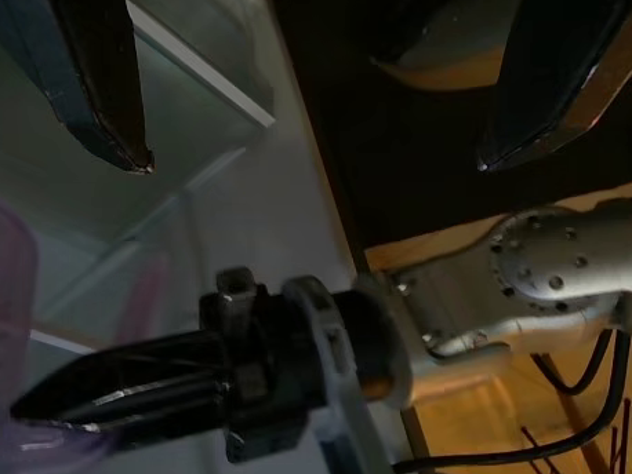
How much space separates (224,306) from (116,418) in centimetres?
5.7

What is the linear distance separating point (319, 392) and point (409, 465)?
0.12m

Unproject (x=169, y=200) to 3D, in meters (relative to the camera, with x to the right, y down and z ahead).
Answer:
(-0.152, -0.038, 0.557)

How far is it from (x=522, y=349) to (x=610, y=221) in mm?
67

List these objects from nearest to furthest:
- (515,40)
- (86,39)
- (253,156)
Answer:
(86,39)
(515,40)
(253,156)

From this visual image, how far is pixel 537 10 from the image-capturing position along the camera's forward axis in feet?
0.29

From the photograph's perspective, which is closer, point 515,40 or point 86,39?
point 86,39

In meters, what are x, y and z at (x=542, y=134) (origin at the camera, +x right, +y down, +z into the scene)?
(0.036, -0.017, 0.091)

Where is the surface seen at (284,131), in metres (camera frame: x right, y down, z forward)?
(-0.029, -0.098, 0.503)

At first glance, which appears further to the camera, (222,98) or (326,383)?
(222,98)

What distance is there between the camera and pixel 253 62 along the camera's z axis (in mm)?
577

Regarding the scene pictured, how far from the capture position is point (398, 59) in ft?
1.70

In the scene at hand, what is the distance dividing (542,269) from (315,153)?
0.27m

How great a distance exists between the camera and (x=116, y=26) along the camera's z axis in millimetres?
81

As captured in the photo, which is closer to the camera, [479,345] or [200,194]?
[479,345]

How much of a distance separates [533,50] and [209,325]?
0.17 meters

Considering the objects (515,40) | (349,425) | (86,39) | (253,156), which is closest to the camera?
(86,39)

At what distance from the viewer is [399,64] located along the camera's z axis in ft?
1.71

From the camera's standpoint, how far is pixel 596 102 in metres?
0.08

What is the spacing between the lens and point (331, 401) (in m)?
0.21

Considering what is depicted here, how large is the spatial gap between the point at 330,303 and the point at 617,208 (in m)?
0.14

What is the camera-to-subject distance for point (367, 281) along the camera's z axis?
253mm

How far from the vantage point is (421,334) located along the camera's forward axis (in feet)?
0.78
